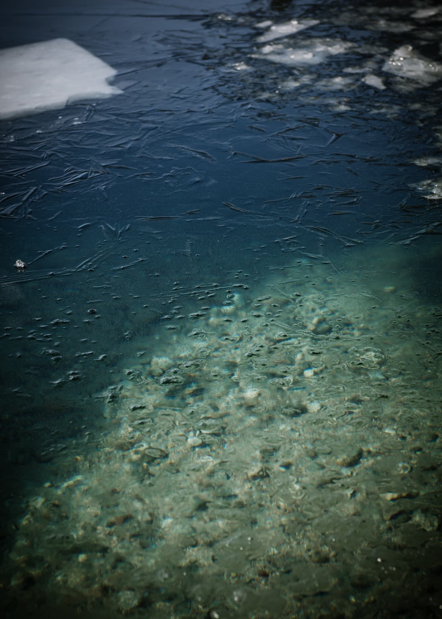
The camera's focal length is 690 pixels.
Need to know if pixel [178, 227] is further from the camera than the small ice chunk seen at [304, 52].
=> no
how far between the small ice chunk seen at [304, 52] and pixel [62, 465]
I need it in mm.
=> ~2198 mm
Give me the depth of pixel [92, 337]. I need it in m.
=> Somewhere near 1.898 m.
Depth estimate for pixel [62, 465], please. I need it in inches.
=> It's about 66.1 in away.
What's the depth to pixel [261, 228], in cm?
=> About 217.4 cm.
